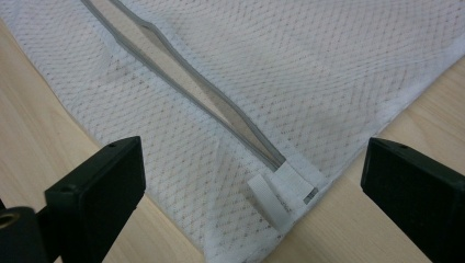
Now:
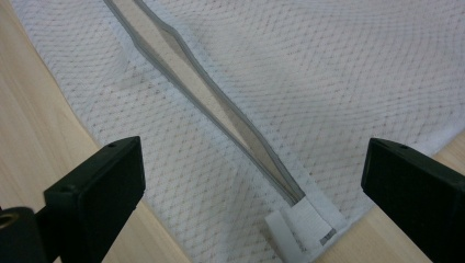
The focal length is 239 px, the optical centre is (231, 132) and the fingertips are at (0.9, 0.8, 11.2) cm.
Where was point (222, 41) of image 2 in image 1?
[198, 31]
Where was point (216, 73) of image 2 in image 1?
[195, 60]
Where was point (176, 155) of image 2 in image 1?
[161, 136]
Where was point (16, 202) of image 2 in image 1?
[18, 199]
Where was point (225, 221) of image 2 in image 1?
[211, 191]
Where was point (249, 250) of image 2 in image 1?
[237, 216]
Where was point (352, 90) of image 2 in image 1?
[323, 60]
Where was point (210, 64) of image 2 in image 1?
[188, 52]
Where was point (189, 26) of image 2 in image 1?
[166, 20]
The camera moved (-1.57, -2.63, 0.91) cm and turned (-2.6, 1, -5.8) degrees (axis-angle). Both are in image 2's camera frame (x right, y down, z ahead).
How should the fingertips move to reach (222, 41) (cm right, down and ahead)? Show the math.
In image 1: (198, 31)
Lens distortion: small
Without the rotation = (198, 31) rotated by (2.6, -1, 5.8) degrees = (204, 15)
Parallax in y = 15 - 41 = -26 px
Pixels from centre = 15 - 132 = -117 px
Depth = (focal length * move down - pixels from centre * move ahead) / parallax = (239 * (-2.63) - (-117) * 0.91) / (-26) = (-628.57 - (-106.47)) / (-26) = -522.1 / (-26) = 20.1 cm
Right of the camera = (x - centre x) * depth / focal length = (222 - 231) * 20.1 / 239 = -0.8 cm
Down from the camera = (y - centre y) * depth / focal length = (41 - 132) * 20.1 / 239 = -7.7 cm
Offset = (right, down, depth) - fingertips = (-0.8, -7.7, 20.1) - (0.9, 0.8, 11.2) = (-1.7, -8.5, 8.9) cm
Would the fingertips close on that exact spot? no
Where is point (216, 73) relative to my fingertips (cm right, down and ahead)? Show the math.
In image 1: (195, 60)
Lens distortion: small
Without the rotation = (195, 60) rotated by (2.6, -1, 5.8) degrees = (198, 44)
Parallax in y = 44 - 73 = -29 px
Pixels from centre = 44 - 132 = -88 px
Depth = (focal length * move down - pixels from centre * move ahead) / parallax = (239 * (-2.63) - (-88) * 0.91) / (-29) = (-628.57 - (-80.08)) / (-29) = -548.49 / (-29) = 18.9 cm
Right of the camera = (x - centre x) * depth / focal length = (216 - 231) * 18.9 / 239 = -1.2 cm
Down from the camera = (y - centre y) * depth / focal length = (73 - 132) * 18.9 / 239 = -4.7 cm
Offset = (right, down, depth) - fingertips = (-1.2, -4.7, 18.9) - (0.9, 0.8, 11.2) = (-2.1, -5.5, 7.7) cm
Would the fingertips close on that exact spot? no
